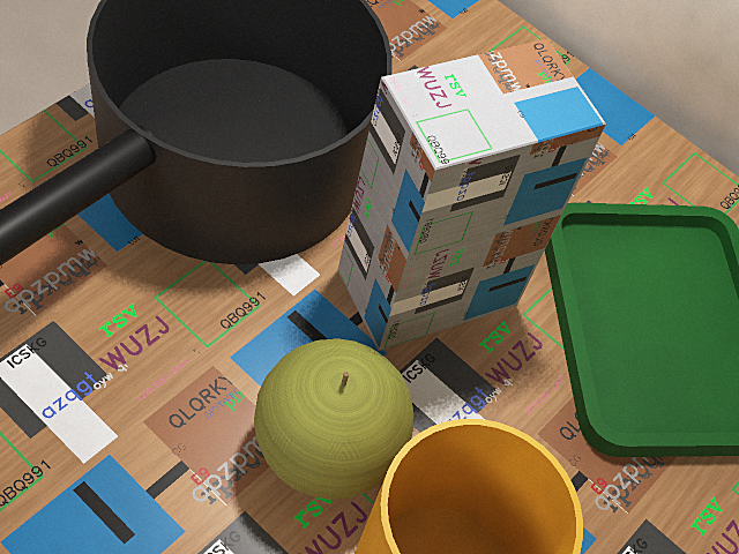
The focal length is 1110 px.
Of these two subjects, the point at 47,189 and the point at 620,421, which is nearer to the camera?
the point at 47,189

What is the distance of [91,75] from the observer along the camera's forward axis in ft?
1.95

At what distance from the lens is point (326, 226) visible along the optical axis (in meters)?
0.66

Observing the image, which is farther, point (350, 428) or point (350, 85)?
point (350, 85)

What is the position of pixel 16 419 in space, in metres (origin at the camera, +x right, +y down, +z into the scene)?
(-0.185, 0.075, 0.582)

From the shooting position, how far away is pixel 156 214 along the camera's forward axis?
24.82 inches

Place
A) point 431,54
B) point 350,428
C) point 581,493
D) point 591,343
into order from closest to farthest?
point 350,428 < point 581,493 < point 591,343 < point 431,54

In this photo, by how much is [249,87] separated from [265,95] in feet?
0.04

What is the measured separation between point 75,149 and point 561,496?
37.0 cm

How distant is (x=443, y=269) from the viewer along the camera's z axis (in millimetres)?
586

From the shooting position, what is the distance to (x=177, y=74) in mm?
725

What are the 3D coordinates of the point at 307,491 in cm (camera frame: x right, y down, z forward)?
(-3.1, 10.6, 54.9)

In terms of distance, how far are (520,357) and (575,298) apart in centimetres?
5.0

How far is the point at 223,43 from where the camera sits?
28.60 inches

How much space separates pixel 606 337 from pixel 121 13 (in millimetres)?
344

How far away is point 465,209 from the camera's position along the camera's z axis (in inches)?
21.35

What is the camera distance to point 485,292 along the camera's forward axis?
0.63 metres
